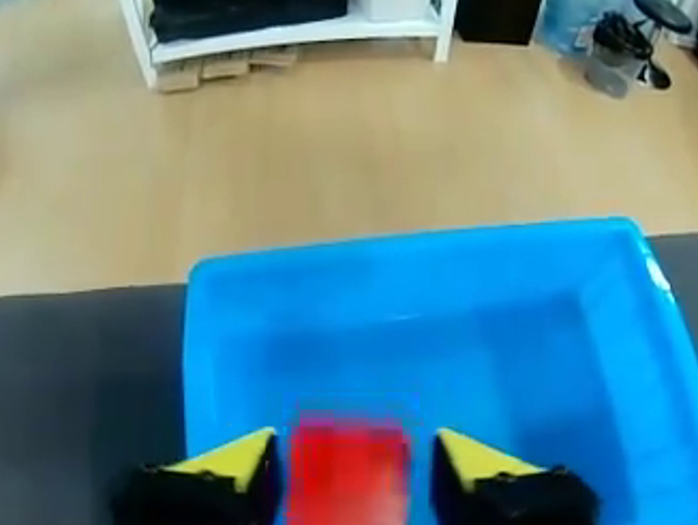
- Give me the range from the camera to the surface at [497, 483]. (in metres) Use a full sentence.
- The surface at [497, 483] is at a depth of 0.081 metres.
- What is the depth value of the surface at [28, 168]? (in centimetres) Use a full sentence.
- From the lens, the surface at [28, 168] is about 128.7 centimetres away.
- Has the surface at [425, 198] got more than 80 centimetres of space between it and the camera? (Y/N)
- Y
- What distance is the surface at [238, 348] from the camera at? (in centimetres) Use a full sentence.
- The depth of the surface at [238, 348] is 22.5 centimetres.
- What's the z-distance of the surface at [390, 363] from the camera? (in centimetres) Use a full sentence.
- The z-distance from the camera to the surface at [390, 363] is 23.5 centimetres.
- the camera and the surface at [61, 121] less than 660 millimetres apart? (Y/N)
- N
